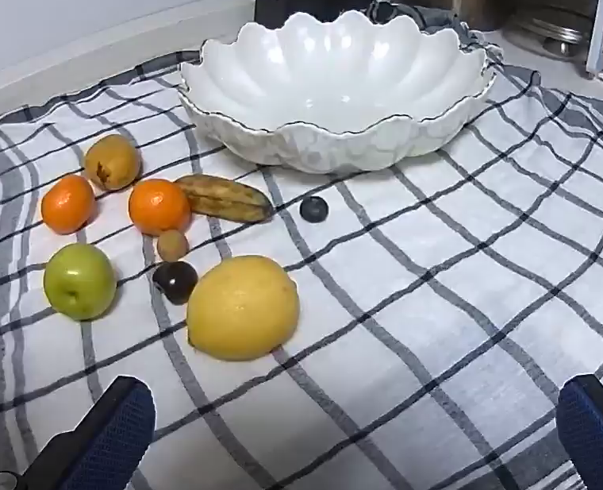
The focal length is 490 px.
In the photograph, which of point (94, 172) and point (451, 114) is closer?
point (451, 114)

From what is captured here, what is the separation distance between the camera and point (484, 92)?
360 millimetres

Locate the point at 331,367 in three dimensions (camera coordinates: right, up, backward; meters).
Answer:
(0.016, -0.067, -0.264)

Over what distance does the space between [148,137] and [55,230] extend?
0.507ft

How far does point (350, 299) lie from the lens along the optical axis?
29.8 cm

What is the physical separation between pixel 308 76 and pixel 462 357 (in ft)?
1.21

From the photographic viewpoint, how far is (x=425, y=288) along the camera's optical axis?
0.986ft

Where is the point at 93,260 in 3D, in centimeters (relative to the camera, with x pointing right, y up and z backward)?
(-13.0, -1.0, -28.5)

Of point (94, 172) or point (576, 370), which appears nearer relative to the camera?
point (576, 370)

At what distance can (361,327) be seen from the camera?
0.926 ft

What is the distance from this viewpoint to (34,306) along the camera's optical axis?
30.8cm

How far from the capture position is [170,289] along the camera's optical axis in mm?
299

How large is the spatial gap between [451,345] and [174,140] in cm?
32.6

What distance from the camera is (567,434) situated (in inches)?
3.52

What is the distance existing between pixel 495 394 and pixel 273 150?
223 mm

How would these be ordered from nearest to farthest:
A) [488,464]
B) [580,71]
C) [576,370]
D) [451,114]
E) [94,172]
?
1. [488,464]
2. [576,370]
3. [451,114]
4. [94,172]
5. [580,71]

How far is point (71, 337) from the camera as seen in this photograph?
290 millimetres
